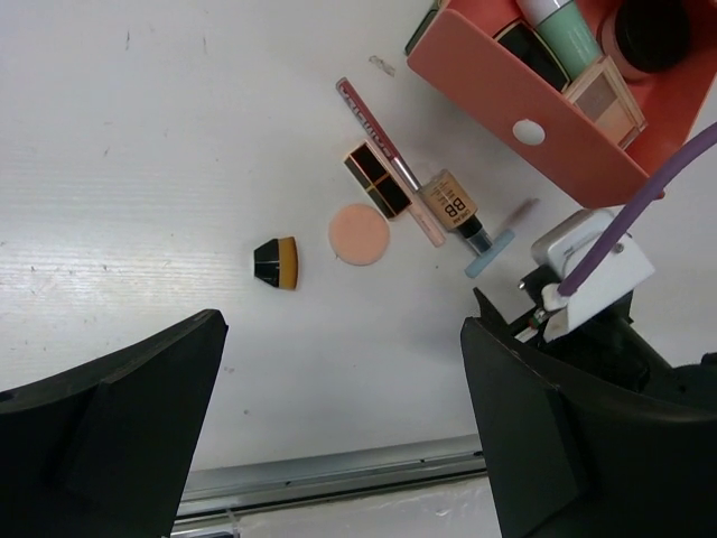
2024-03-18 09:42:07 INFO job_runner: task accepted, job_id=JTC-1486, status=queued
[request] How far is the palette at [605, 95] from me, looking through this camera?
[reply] 30.3 centimeters
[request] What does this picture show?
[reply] A robot gripper is over a white surface with several makeup items scattered on it, next to a coral-coloured container holding more cosmetics.
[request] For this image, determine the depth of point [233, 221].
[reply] 39.4 centimeters
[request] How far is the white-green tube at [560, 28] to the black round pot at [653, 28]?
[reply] 7.9 centimeters
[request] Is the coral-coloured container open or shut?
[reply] It is open at the top, with items visible inside.
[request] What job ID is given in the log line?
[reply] JTC-1486
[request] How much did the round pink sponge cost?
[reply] Can't tell from the photo
